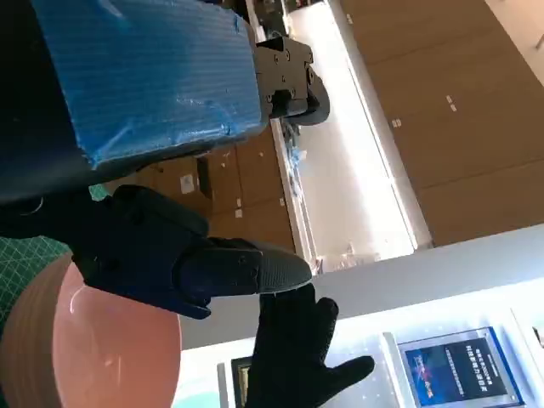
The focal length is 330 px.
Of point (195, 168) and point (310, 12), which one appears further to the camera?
point (310, 12)

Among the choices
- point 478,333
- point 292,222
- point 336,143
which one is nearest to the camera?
point 478,333

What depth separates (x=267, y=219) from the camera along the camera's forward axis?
1.80m

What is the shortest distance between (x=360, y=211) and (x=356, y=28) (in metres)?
1.38

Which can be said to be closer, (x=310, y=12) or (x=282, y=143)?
(x=282, y=143)

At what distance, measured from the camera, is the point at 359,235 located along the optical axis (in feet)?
6.62

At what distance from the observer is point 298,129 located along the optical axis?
2.38m

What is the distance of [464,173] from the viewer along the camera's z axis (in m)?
1.85

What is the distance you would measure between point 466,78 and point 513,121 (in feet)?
1.30

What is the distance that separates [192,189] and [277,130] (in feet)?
2.23

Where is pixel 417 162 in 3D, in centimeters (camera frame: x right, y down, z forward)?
(85.7, -25.3, 193.9)

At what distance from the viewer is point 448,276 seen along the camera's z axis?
975 millimetres

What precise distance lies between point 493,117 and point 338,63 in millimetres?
1127

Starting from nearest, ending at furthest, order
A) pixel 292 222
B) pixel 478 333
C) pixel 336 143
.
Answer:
pixel 478 333 < pixel 292 222 < pixel 336 143

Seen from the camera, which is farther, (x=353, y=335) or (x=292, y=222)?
(x=292, y=222)

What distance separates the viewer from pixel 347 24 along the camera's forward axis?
97.62 inches

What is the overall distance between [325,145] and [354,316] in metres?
1.51

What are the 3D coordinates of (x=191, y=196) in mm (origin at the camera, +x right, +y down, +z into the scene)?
(-420, -49, 1770)

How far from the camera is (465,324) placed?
1034mm

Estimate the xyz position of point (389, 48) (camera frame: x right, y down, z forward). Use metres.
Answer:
(0.823, -1.096, 2.294)

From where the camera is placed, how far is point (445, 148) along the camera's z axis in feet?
6.35

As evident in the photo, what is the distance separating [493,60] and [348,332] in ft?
6.70

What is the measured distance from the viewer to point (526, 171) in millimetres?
1791
